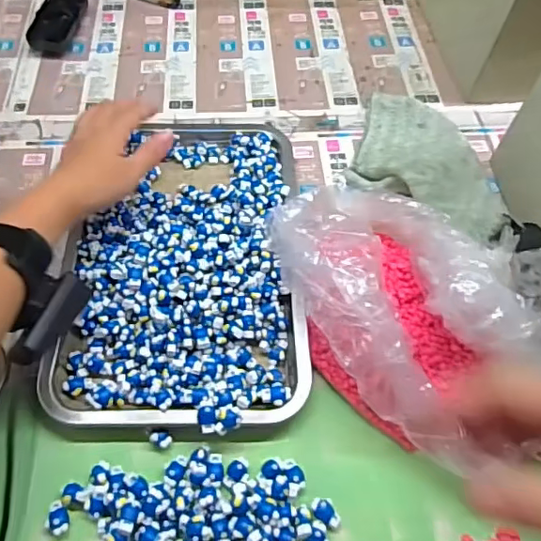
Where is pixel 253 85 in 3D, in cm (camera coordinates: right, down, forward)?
(-2.3, -22.6, 62.2)

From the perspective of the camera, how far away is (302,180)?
55.3 centimetres

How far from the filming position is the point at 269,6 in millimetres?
701

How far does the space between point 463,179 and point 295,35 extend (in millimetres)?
302

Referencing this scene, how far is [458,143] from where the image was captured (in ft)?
1.842

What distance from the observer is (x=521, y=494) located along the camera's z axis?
8.38 inches

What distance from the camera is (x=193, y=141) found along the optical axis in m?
0.558

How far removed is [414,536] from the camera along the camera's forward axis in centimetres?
40.2

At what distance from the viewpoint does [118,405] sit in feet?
1.369

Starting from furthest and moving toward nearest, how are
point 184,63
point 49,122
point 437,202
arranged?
point 184,63, point 49,122, point 437,202

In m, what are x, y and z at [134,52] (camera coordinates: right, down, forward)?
(-0.173, -0.278, 0.640)

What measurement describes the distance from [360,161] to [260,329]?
224mm

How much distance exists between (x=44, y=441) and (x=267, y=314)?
19.7 centimetres

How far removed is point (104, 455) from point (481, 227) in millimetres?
374

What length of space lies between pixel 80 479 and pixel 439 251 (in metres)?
0.326

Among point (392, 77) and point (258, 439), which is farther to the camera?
point (392, 77)

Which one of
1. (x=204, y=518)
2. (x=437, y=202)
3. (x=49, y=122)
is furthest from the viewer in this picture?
(x=49, y=122)

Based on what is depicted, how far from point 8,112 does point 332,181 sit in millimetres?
375

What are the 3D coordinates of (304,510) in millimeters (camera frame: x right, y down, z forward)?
(21, 161, 389)

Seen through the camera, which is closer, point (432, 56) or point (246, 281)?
point (246, 281)

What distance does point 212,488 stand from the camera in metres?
0.390

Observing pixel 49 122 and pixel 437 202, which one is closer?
pixel 437 202

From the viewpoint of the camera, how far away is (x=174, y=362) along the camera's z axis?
1.410 feet
